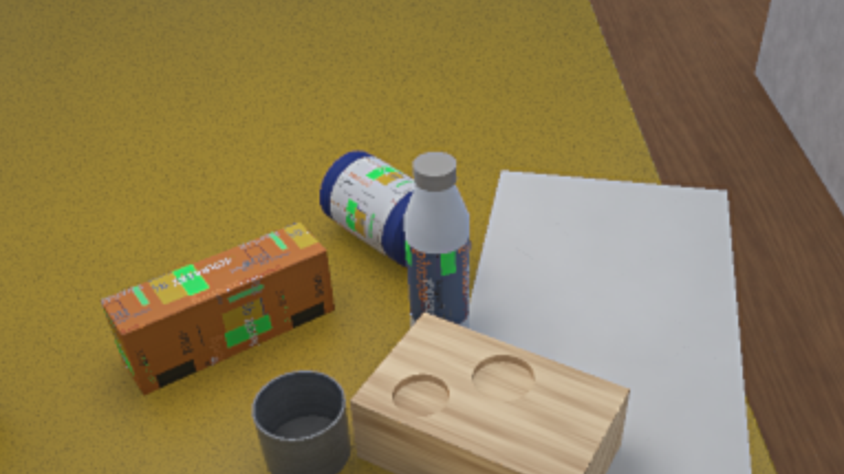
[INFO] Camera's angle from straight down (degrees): 52
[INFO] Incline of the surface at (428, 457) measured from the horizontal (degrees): 90
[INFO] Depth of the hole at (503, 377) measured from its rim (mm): 7
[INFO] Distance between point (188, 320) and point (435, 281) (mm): 180
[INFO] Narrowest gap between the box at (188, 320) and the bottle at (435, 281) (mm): 63
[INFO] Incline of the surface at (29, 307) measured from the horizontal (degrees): 0
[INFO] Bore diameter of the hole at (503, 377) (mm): 42
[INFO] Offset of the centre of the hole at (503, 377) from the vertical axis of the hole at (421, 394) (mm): 56
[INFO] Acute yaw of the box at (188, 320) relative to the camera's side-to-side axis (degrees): 33
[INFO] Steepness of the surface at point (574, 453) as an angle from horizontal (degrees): 0
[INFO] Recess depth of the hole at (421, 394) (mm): 7
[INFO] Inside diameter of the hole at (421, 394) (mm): 37
